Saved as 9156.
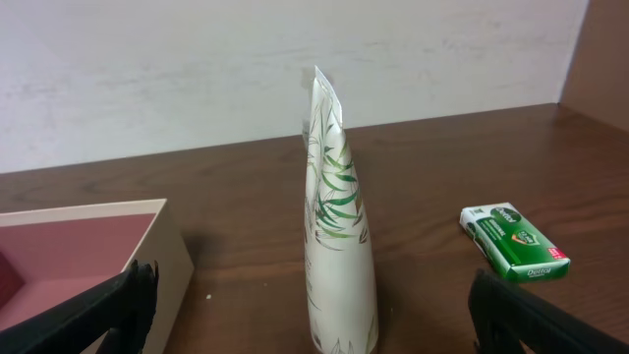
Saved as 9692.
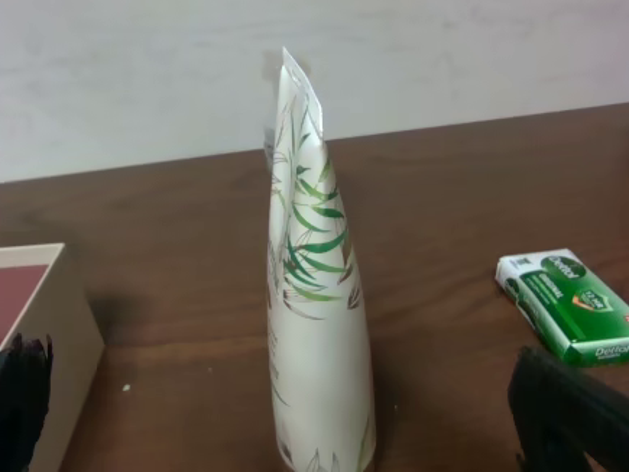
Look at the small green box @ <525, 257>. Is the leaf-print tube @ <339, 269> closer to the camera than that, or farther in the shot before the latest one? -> closer
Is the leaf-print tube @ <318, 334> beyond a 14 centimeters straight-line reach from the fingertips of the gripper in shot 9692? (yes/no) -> no
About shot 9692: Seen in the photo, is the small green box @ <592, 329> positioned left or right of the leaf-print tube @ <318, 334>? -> right
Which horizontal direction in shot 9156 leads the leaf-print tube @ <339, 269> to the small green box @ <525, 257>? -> right
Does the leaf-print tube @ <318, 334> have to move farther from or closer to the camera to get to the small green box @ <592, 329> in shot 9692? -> farther
